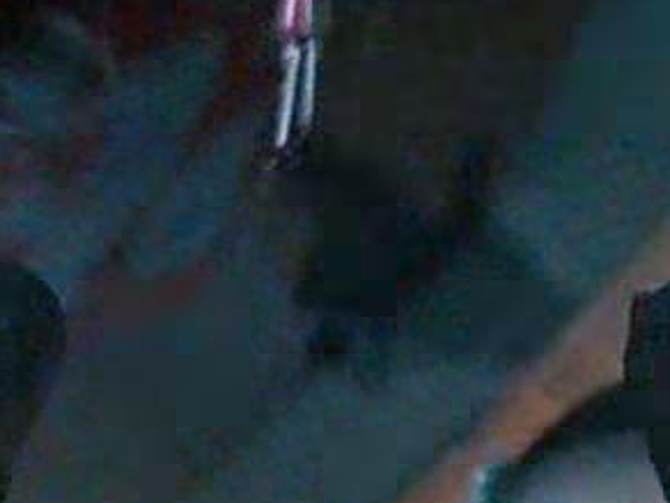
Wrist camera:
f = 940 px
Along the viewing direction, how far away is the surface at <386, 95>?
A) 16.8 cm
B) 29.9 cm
B

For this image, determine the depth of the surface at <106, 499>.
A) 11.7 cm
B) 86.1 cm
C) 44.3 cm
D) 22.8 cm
D

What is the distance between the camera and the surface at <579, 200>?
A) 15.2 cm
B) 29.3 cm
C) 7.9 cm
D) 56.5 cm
B

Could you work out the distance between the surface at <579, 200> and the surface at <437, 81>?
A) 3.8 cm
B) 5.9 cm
B

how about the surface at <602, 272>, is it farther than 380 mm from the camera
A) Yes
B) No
B

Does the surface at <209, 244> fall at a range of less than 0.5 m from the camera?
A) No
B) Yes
B

